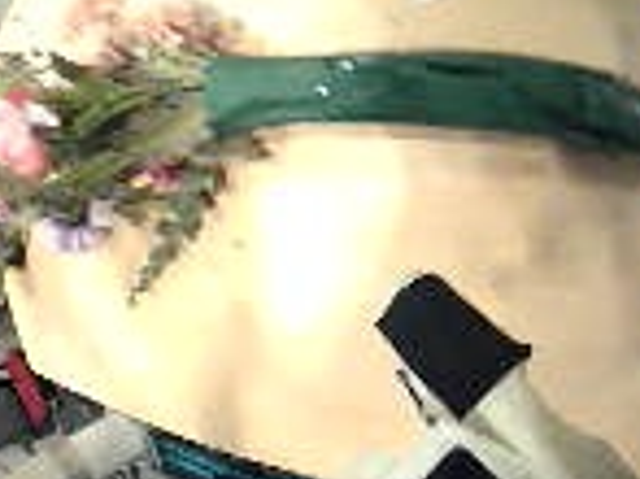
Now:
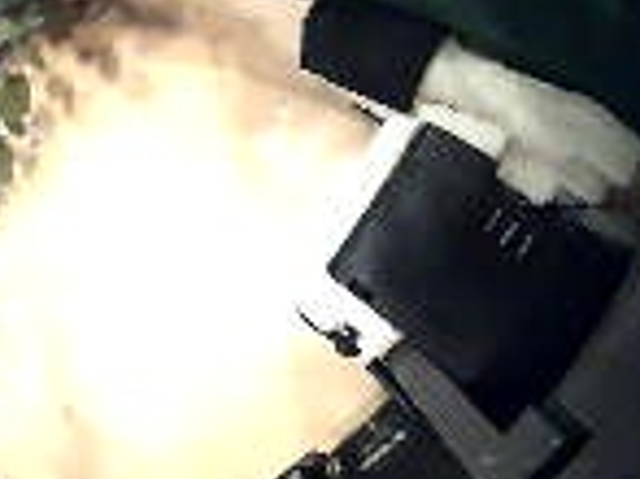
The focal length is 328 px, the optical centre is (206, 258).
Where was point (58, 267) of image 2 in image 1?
hidden
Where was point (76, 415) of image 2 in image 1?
[248, 245]
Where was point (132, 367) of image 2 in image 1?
[318, 169]
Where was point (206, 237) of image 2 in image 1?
hidden
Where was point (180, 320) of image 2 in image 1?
hidden
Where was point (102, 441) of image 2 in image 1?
[276, 261]
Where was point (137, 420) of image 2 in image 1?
[319, 219]
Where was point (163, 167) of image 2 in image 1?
[340, 16]
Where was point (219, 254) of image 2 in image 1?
hidden
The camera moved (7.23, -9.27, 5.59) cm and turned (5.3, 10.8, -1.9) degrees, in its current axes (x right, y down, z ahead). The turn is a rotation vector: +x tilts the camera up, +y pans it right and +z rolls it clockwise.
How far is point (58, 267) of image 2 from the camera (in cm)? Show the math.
Same point in image 1: hidden, so can't triangulate
Estimated depth ≈ 18.2 cm
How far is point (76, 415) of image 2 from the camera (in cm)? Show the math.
Same point in image 1: (248, 245)
Lens distortion: too large to triangulate
Estimated depth ≈ 19.9 cm
